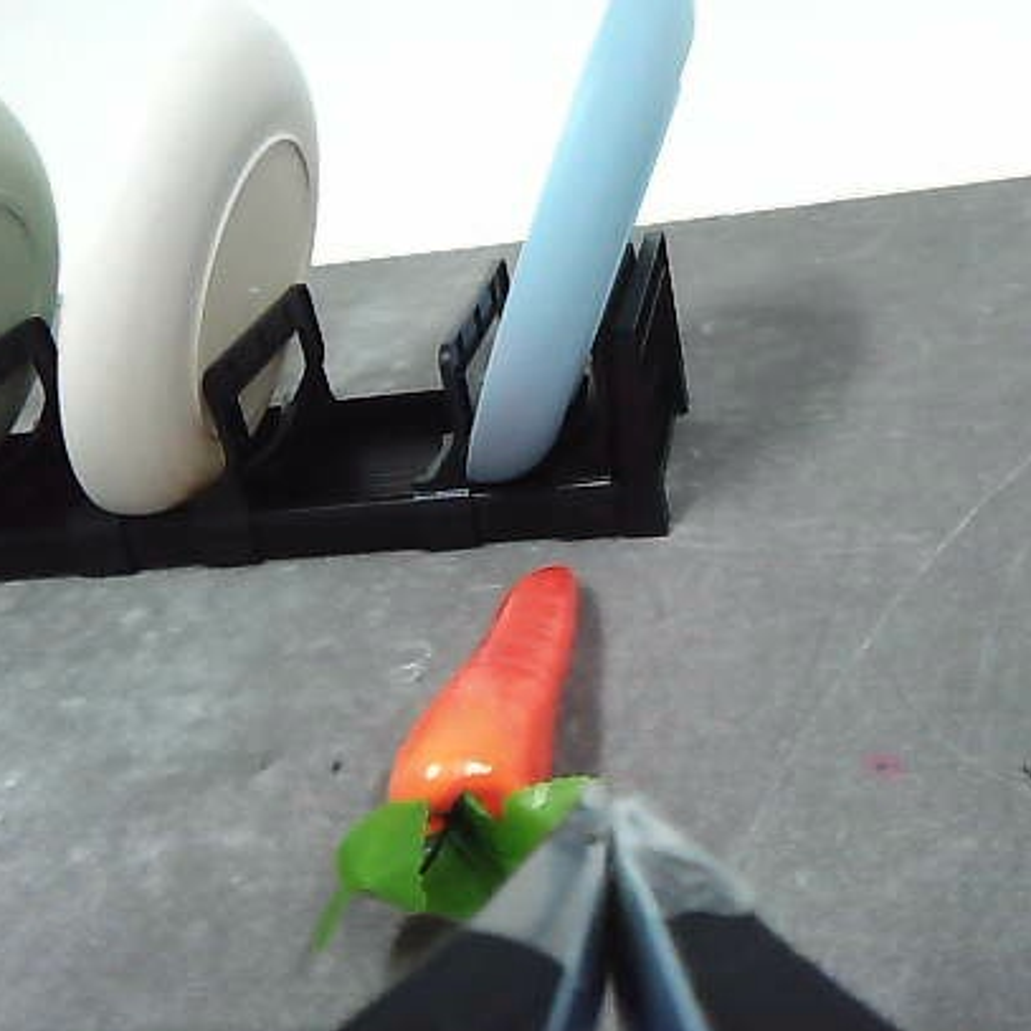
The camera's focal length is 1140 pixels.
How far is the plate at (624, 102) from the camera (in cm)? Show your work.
True span ~ 2.9 cm
Edge pixels: (534, 224), (622, 254)
Apparent span = sqrt((622 - 534)**2 + (254 - 224)**2) = 93 px
Distance = focal length * true span / apparent span = 1140 * 2.9 / 93 = 35.5 cm
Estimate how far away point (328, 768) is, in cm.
34.5
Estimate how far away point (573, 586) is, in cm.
38.6
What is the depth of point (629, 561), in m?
0.414
